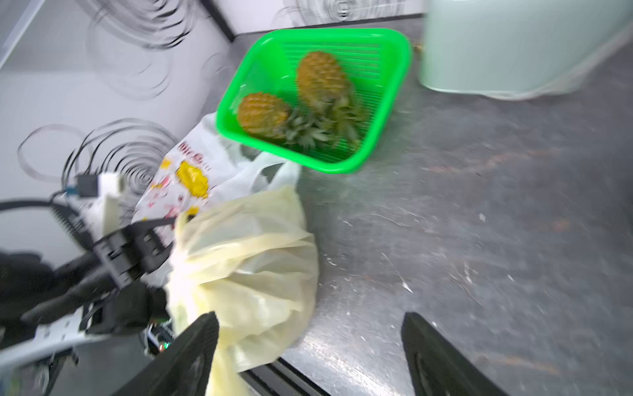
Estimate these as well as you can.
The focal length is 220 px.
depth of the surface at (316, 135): 41 cm.
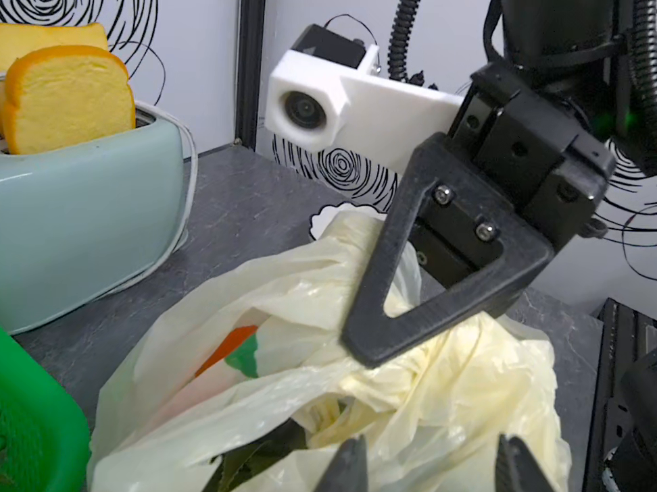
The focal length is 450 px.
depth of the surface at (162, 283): 59 cm.
